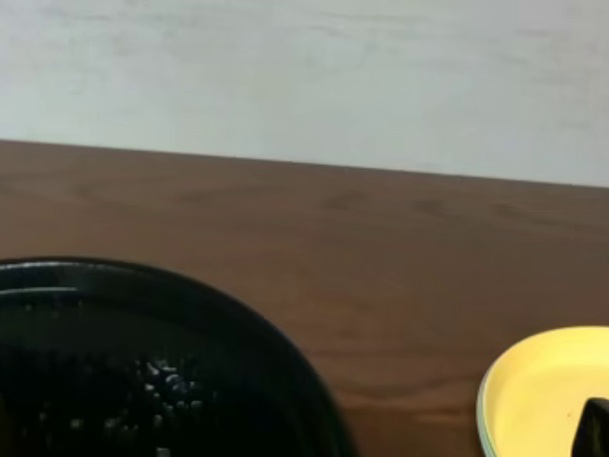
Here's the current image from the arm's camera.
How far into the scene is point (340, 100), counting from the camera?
59.5 cm
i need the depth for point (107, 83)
59.4 cm
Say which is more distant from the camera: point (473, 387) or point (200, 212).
Point (200, 212)
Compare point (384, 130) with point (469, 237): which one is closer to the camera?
Point (469, 237)
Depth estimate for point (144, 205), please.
51.4 cm
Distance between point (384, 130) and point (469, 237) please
16.4 cm
